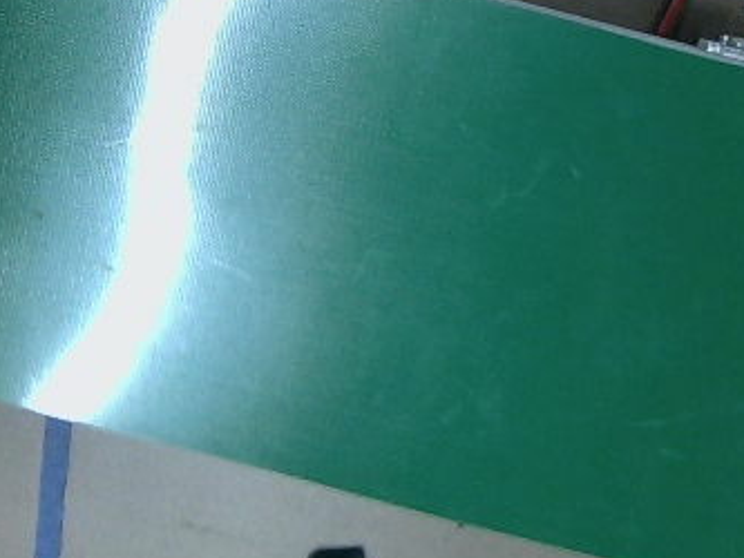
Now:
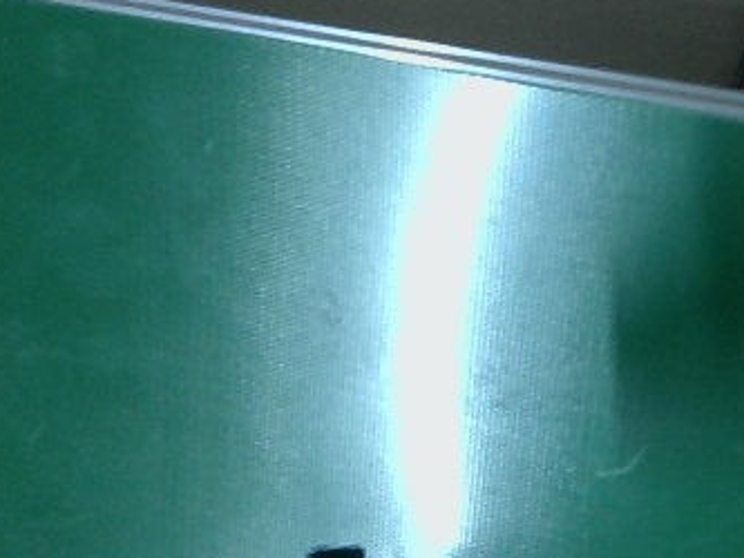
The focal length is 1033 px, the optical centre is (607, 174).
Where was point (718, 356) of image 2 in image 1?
[656, 192]
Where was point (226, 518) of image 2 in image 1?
[298, 302]
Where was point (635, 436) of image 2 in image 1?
[599, 242]
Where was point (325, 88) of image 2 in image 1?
[419, 11]
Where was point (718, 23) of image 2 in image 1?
[637, 4]
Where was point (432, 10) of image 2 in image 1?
out of view
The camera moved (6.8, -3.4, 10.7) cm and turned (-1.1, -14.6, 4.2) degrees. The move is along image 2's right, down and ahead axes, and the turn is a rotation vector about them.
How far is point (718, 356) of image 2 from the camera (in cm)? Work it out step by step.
Same point in image 1: (656, 192)
Lens distortion: small
With the camera's turn undone = (656, 192) rotated by (1.1, 14.6, -4.2) degrees = (929, 159)
Shift in x = 929 - 718 = 211 px
Pixels from centre = 929 - 607 = 322 px
Depth = (focal length * move right - pixels from centre * move ahead) / shift = (1033 * 6.8 - 322 * 10.7) / 211 = (7024.4 - 3445.4) / 211 = 3579 / 211 = 17.0 cm
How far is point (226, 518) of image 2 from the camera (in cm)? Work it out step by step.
Same point in image 1: (298, 302)
Lens distortion: small
With the camera's turn undone = (298, 302) rotated by (1.1, 14.6, -4.2) degrees = (579, 289)
Shift in x = 579 - 226 = 353 px
Pixels from centre = 579 - 607 = -28 px
Depth = (focal length * move right - pixels from centre * move ahead) / shift = (1033 * 6.8 - (-28) * 10.7) / 353 = (7024.4 - (-299.6)) / 353 = 7324 / 353 = 20.7 cm
